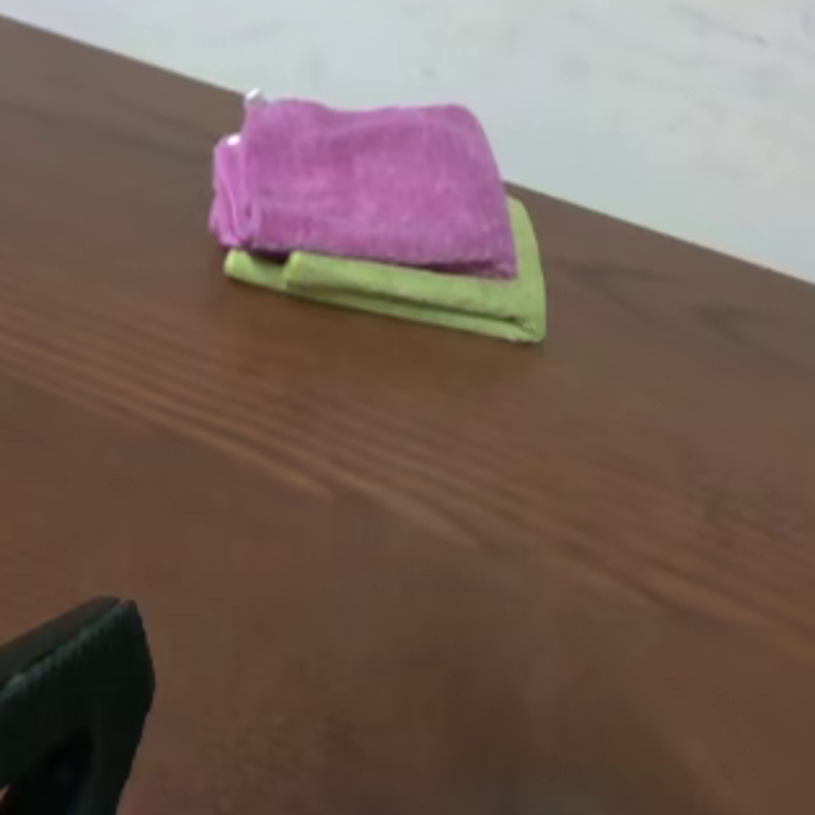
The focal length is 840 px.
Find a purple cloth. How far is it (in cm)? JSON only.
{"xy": [342, 182], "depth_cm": 44.0}
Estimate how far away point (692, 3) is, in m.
0.575
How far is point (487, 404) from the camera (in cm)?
40.3
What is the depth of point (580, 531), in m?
0.350
